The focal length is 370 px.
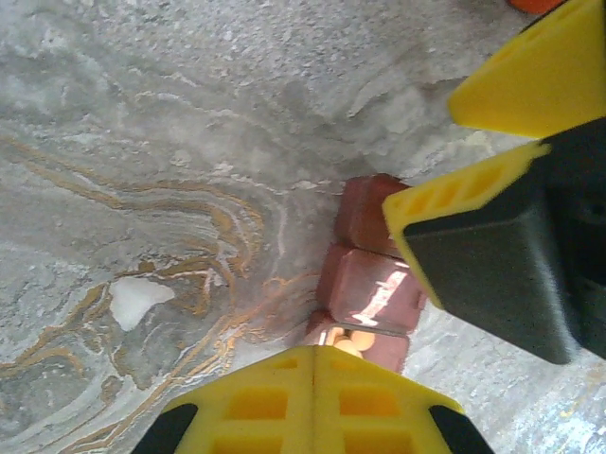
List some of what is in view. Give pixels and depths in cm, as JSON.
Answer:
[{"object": "container", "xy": [369, 279], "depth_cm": 13.9}]

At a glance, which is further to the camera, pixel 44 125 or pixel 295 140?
pixel 295 140

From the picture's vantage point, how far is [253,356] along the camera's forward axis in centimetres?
15.1

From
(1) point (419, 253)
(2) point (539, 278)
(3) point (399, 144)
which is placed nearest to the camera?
(2) point (539, 278)

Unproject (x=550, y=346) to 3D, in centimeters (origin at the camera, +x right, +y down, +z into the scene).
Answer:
(6.4, 3.1, 9.7)

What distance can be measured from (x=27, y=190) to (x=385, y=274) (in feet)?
0.415

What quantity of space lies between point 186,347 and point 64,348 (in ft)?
0.133

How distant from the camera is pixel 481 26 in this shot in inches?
6.83

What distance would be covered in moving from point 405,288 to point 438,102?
8.8cm

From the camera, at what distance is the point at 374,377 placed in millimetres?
71

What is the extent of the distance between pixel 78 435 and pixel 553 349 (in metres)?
0.157

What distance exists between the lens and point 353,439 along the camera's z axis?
0.055m

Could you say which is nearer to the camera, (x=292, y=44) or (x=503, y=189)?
(x=503, y=189)

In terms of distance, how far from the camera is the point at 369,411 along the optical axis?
69 millimetres

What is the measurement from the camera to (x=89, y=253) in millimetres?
128

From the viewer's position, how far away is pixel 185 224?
0.138 meters

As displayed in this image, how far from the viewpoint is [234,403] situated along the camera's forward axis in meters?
0.064

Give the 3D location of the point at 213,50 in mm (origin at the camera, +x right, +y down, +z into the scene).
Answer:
(-34, -65, 135)
